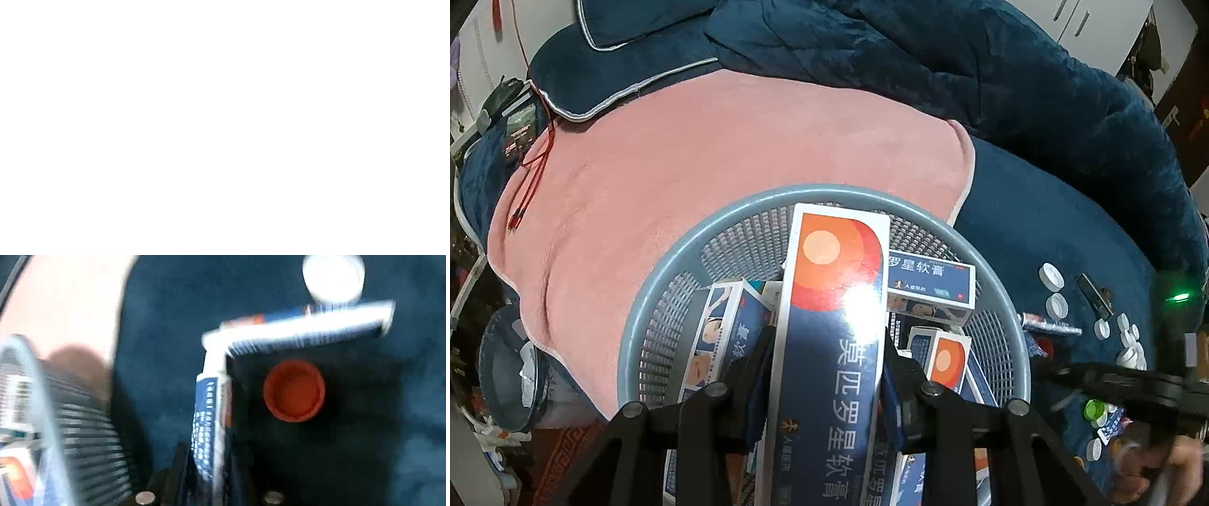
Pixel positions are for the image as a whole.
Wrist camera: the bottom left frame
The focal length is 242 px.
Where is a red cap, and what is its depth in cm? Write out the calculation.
Pixel: (293, 391)
Edge pixels: (293, 358), (293, 423)
Apparent size = 423 - 358 = 65 px
Real size: about 2.9 cm
Distance from the camera = focal length * real size / apparent size = 242 * 2.9 / 65 = 10.8 cm
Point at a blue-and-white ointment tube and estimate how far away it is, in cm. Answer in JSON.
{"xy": [207, 443], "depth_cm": 10.2}
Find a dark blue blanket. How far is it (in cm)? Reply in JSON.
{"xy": [408, 438], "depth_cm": 8.2}
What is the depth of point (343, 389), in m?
0.100
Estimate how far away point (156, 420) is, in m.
0.153
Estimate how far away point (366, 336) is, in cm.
9.4
